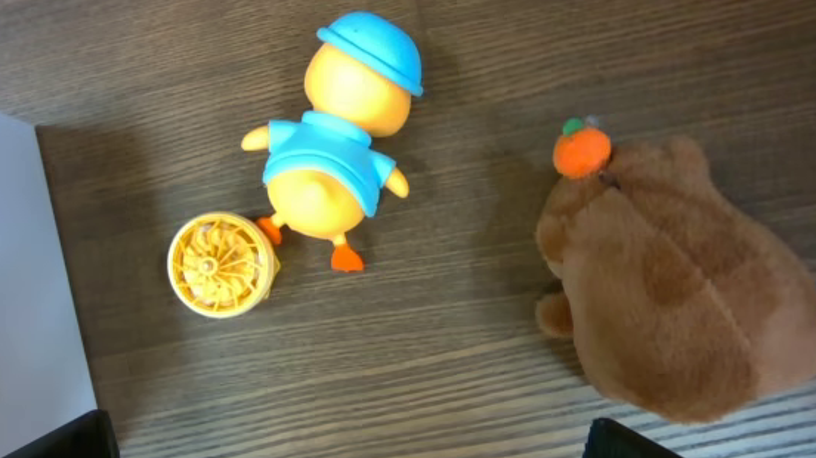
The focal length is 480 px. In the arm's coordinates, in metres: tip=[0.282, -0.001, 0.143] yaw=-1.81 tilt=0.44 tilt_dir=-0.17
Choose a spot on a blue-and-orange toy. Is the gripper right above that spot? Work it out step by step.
Blue-and-orange toy: at (327, 175)
Going straight down, the gripper lands at: (369, 329)
Offset right in the picture ~ -0.017 m
Offset up in the picture ~ 0.071 m
Picture right, in the arm's axes = (cos(yaw), sin(yaw)) = (cos(-1.81), sin(-1.81)) = (-0.237, -0.972)
Picture up, in the arm's axes = (-sin(yaw), cos(yaw)) = (0.972, -0.237)
Move = offset right * picture right + offset up * picture up = -0.017 * (-0.237, -0.972) + 0.071 * (0.972, -0.237) = (0.073, 0.000) m
Target = tip + move = (0.282, -0.001) + (0.073, 0.000) = (0.355, -0.001) m
Distance to move = sqrt(0.073**2 + 0.000**2) = 0.073 m
Lined up (within 0.02 m)? 0.073 >= 0.02, so no
